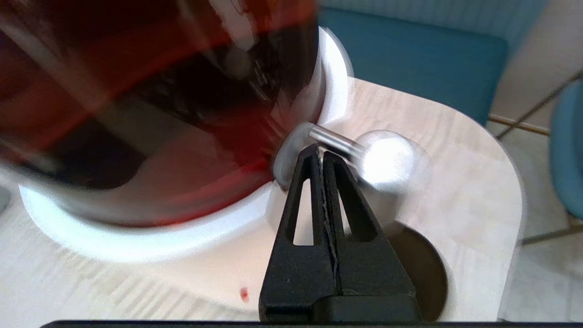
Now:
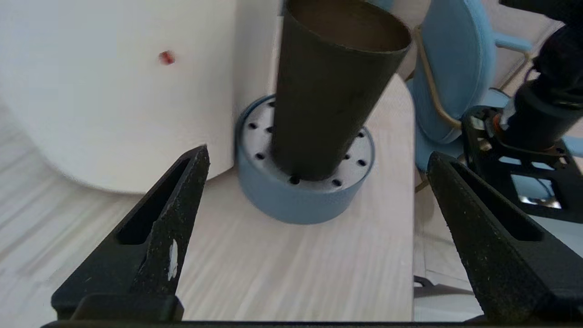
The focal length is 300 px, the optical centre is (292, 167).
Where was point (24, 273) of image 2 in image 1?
out of view
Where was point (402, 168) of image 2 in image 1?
[486, 302]
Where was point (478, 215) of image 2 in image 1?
on the gripper
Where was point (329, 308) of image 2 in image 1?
out of view
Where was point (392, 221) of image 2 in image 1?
out of view
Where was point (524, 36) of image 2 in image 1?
out of view
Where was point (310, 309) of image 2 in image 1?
out of view
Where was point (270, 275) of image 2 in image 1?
out of view
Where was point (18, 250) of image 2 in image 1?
out of view
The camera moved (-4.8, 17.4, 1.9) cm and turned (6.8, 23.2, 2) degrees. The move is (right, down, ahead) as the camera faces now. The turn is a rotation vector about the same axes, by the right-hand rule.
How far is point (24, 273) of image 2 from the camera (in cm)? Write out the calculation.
In image 1: out of view, so can't triangulate
Estimated depth ≈ 20.4 cm
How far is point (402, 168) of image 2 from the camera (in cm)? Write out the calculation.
In image 1: (486, 302)
Lens distortion: small
Corrected for the turn = (486, 302) rotated by (-6.8, -23.2, -2) degrees = (353, 318)
Parallax in y = 318 - 168 = 150 px
Pixels from centre = 318 - 167 = 151 px
Depth = (focal length × move down - pixels from centre × move ahead) / parallax = (300 × 17.4 - 151 × 1.9) / 150 = (5220 - 286.9) / 150 = 4933.1 / 150 = 32.9 cm
